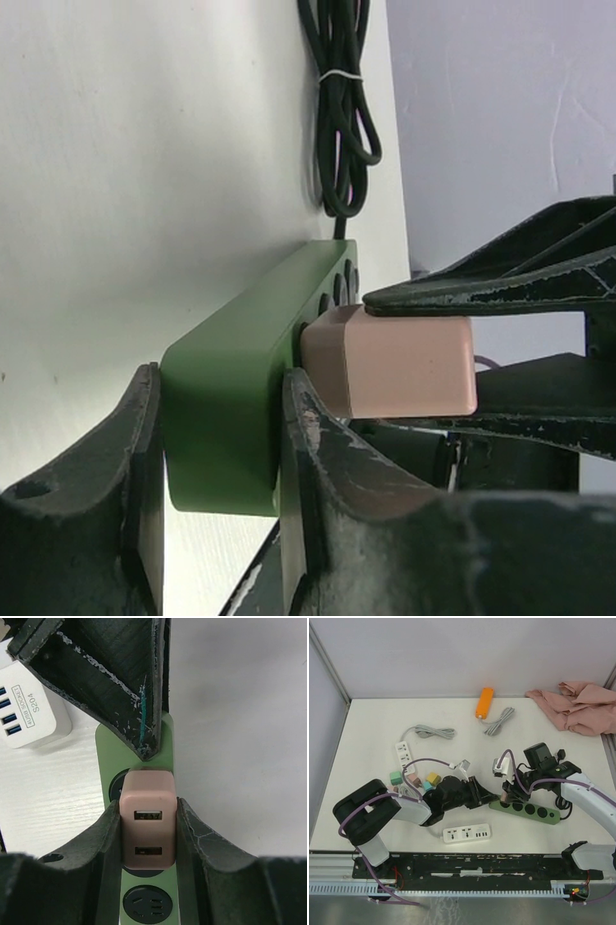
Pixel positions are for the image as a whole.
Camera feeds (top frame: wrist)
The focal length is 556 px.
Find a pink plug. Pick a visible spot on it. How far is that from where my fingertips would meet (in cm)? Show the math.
Where the fingertips would meet: at (225, 380), depth ≈ 14.9 cm
Pink plug: at (386, 366), depth ≈ 14.8 cm
Ahead = object depth - fingertip depth = 14.8 - 14.9 = -0.1 cm
Right of the fingertips ≈ 4.3 cm
Down from the fingertips ≈ -0.4 cm
Total distance = sqrt(ahead^2 + right^2 + down^2) = sqrt((-0.1)^2 + 4.3^2 + (-0.4)^2) = 4.3 cm
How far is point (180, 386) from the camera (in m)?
0.13
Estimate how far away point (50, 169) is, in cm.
18.3
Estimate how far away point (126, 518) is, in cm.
7.0
